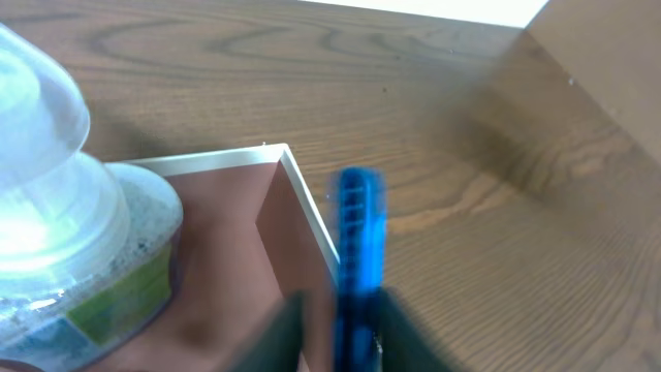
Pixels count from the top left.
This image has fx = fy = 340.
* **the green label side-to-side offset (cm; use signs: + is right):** -8.5
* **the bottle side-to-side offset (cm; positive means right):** -6.6
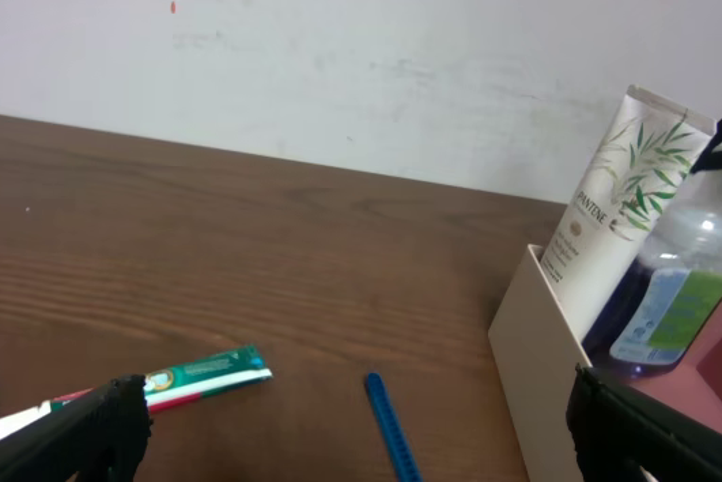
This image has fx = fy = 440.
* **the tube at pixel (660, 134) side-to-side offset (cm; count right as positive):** +16.6
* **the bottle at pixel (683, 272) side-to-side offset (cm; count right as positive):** +20.6
